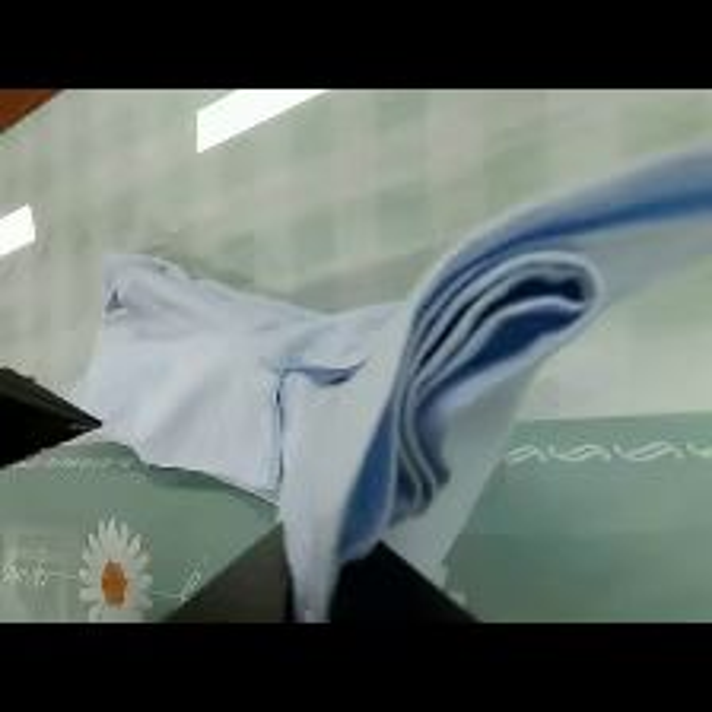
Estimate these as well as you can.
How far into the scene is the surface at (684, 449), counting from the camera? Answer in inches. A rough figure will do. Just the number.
13
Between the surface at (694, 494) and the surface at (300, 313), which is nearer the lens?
surface at (694, 494)
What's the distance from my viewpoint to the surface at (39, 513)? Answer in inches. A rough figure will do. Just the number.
28
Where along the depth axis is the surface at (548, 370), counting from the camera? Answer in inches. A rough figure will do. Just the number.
15
